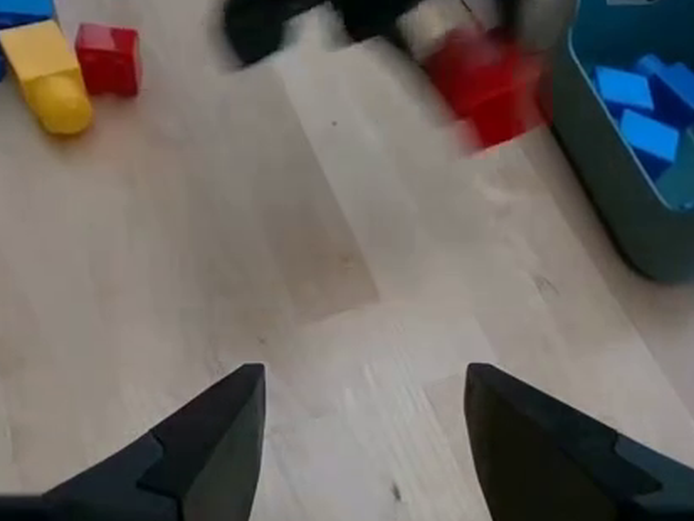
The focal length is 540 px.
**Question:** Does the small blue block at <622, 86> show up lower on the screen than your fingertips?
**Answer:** No.

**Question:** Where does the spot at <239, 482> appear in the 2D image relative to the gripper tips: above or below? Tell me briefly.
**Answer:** In the 2D image, the spot at <239, 482> is below the gripper tips.

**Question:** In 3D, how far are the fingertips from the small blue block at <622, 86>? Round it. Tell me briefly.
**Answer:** 35 cm from the fingertips.

